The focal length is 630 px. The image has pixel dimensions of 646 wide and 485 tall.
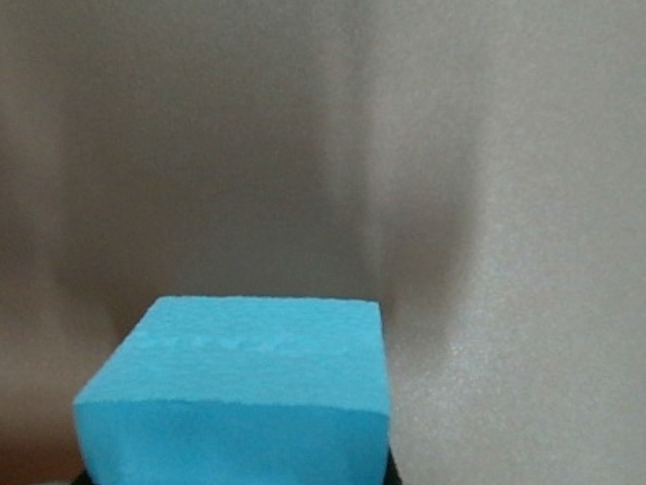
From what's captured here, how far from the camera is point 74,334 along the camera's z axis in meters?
0.173

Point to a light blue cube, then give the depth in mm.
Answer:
(238, 466), 117 mm

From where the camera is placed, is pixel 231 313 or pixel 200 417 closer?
pixel 200 417

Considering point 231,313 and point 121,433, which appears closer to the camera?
point 121,433

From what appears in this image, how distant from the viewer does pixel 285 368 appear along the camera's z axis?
12.7 centimetres

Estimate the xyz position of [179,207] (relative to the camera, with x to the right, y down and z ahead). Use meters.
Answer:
(-0.037, -0.009, 0.163)

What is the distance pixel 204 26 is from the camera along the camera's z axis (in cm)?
15.1

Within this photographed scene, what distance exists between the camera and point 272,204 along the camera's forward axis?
162 mm

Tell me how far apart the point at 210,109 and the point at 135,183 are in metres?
0.028

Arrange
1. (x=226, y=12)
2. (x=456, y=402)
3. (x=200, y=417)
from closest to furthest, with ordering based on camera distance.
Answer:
(x=200, y=417), (x=226, y=12), (x=456, y=402)

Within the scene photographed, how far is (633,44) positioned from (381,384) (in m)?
0.100

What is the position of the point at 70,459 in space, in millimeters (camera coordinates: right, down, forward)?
(-75, 65, 183)

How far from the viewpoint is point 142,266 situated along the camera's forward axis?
0.548 feet

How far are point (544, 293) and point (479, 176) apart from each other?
3.6 cm

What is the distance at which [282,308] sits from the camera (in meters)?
0.158

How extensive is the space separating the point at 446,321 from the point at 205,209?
7.0 cm

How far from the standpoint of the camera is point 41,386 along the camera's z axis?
0.177 metres

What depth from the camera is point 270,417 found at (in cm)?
11.4
